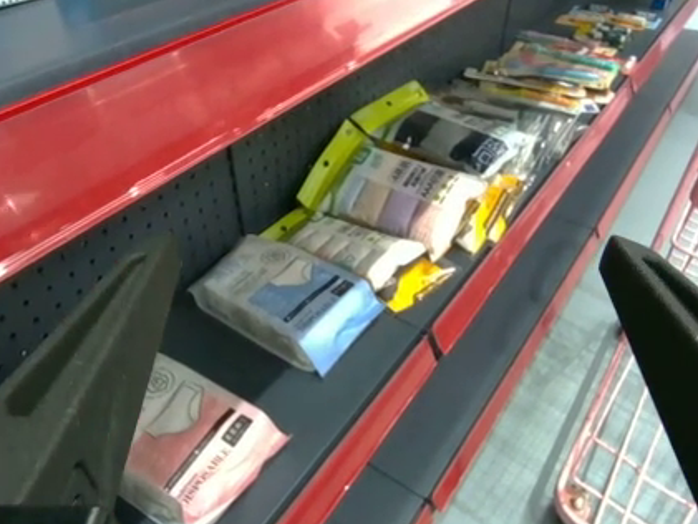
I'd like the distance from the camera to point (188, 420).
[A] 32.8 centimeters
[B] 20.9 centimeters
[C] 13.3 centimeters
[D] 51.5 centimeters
[D] 51.5 centimeters
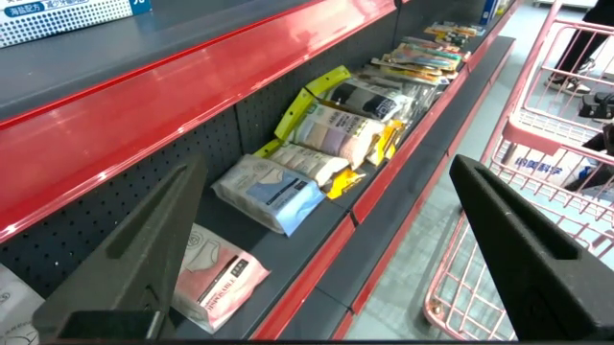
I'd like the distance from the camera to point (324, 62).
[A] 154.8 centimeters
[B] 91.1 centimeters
[B] 91.1 centimeters
